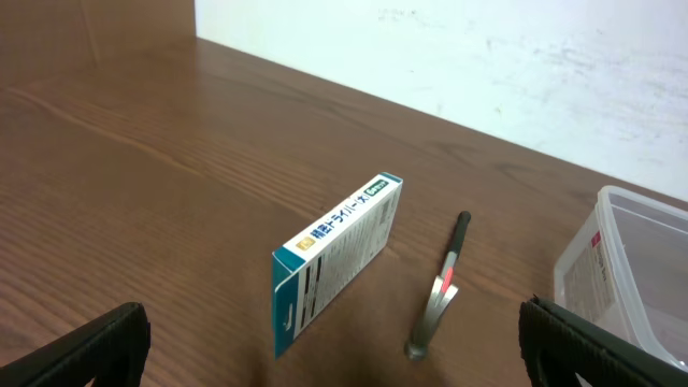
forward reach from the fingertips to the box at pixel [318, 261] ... 0.11m
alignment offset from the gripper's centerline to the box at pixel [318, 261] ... left by 0.02m; down by 0.06m
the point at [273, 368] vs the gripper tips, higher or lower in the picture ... lower
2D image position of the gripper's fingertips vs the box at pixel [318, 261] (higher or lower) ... lower
